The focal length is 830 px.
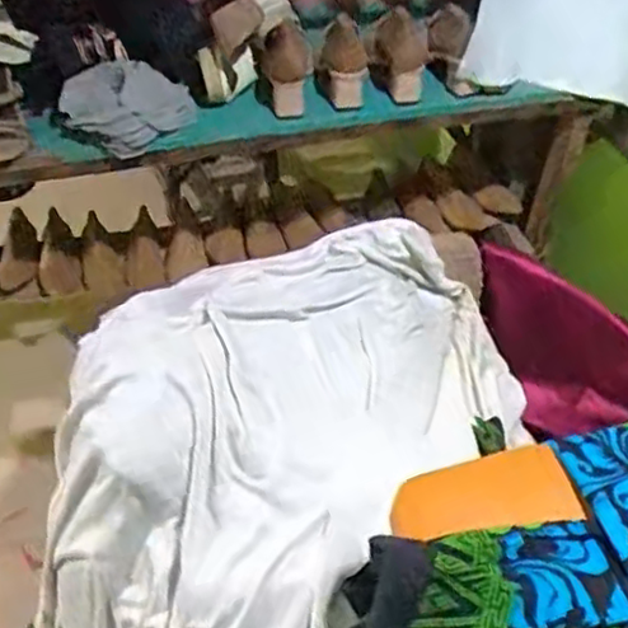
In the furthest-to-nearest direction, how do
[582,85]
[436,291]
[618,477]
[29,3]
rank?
[582,85] → [29,3] → [436,291] → [618,477]

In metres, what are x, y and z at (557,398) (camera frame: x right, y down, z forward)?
(0.399, 0.139, 1.368)

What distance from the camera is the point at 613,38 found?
5.375 ft

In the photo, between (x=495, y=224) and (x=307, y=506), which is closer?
(x=307, y=506)

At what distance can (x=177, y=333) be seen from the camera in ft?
3.109

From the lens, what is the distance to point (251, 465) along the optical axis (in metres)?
0.884

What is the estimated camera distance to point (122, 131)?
1.310 metres

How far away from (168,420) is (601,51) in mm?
1227

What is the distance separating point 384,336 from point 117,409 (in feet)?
1.076

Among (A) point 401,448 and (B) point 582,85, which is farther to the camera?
(B) point 582,85

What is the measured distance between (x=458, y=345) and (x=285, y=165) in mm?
1185

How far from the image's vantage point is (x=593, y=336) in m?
1.349

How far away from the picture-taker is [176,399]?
2.993 ft

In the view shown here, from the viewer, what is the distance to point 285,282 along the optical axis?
1005mm

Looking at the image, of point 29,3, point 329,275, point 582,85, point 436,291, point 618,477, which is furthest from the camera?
point 582,85

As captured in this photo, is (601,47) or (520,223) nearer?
(601,47)

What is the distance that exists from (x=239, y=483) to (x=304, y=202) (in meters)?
1.529

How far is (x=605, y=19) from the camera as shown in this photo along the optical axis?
1.596 metres

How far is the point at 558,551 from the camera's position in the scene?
0.655 meters

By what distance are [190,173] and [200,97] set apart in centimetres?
86.4

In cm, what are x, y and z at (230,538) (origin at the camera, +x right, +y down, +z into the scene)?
(-8.6, 23.3, 85.2)

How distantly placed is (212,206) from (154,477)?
1.514 m

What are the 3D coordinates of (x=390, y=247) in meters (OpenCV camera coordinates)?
(0.102, -0.088, 1.101)
